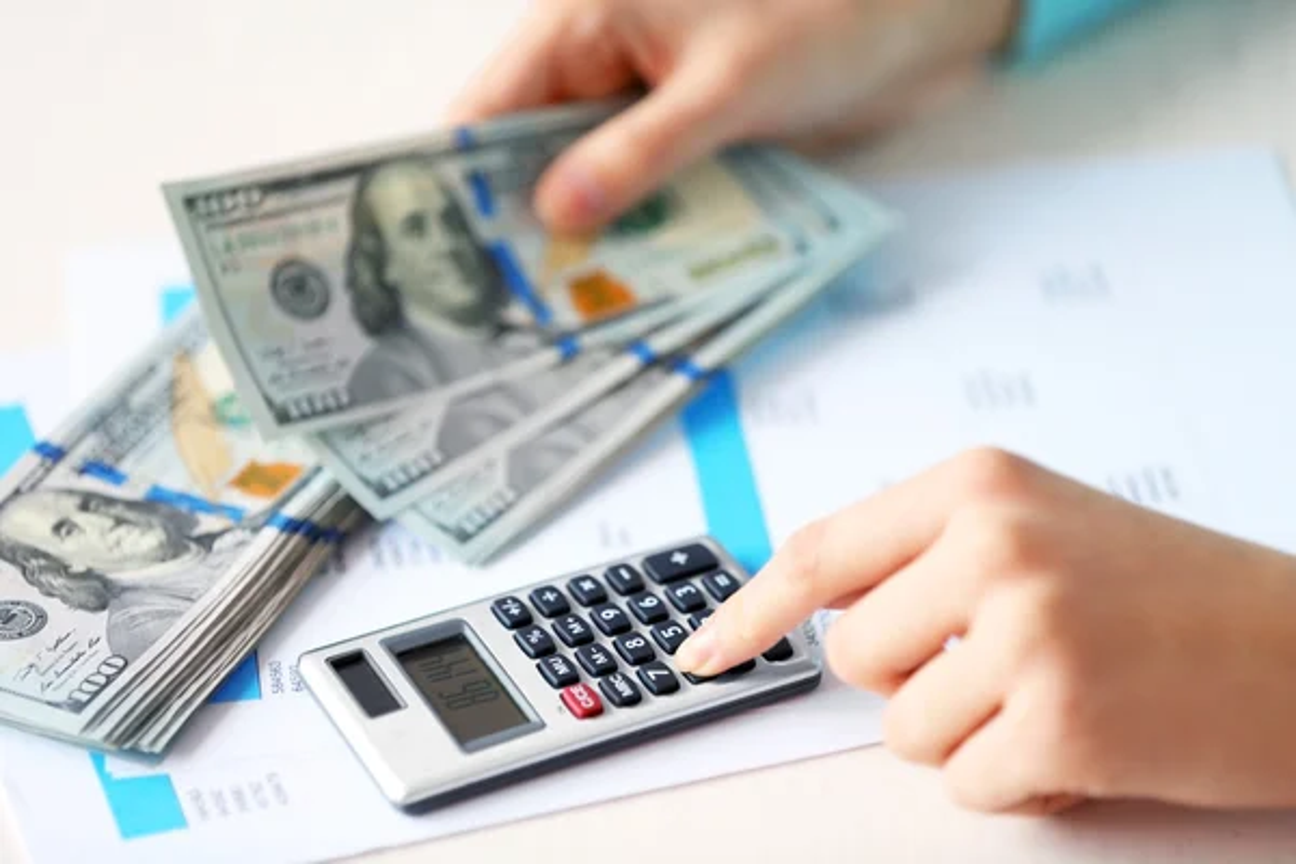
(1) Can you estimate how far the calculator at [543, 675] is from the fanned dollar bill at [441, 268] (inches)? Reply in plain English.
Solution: The estimated distance from the calculator at [543, 675] to the fanned dollar bill at [441, 268] is 5.8 inches.
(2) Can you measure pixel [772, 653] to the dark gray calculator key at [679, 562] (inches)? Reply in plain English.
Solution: In the real scene, pixel [772, 653] and the dark gray calculator key at [679, 562] are separated by 1.3 inches, point to point.
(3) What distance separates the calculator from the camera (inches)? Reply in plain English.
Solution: The depth of the calculator is 21.6 inches.
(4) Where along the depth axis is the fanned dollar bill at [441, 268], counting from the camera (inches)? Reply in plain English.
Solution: From the look of it, the fanned dollar bill at [441, 268] is 26.0 inches from the camera.
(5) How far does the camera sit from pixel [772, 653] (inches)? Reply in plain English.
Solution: Along the camera's viewing axis, pixel [772, 653] is 22.0 inches out.
